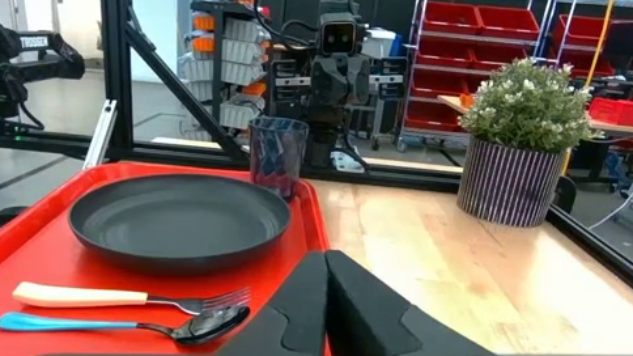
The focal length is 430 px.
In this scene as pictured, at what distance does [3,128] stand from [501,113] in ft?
2.76

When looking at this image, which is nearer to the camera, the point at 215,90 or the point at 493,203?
the point at 493,203

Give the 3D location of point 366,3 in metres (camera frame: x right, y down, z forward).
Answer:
(0.447, -1.591, 3.945)

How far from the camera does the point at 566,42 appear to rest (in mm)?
3890

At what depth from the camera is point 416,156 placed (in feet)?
11.81

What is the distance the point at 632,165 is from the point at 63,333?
4328mm

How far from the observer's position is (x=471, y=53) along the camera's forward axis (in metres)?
3.81

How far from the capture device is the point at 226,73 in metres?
2.63

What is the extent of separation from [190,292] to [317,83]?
1.040ft

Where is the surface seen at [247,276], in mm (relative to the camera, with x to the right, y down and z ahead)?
(-70, 99, 416)

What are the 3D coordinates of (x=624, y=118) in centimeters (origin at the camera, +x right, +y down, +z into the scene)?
(168.4, -32.4, 246.1)

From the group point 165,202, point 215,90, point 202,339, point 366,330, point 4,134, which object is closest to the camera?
point 366,330

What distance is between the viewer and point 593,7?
12.977 ft

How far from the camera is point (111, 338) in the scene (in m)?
0.31

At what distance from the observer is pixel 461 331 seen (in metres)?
0.38

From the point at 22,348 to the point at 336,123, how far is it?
0.54m

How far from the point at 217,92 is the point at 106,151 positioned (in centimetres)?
201.4

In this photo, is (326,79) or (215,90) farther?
(215,90)

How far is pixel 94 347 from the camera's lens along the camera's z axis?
0.978 ft

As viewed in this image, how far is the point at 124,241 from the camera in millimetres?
443

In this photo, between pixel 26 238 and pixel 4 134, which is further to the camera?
pixel 4 134

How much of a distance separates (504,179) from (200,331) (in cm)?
47.7

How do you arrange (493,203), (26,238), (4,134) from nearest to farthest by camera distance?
(26,238), (493,203), (4,134)
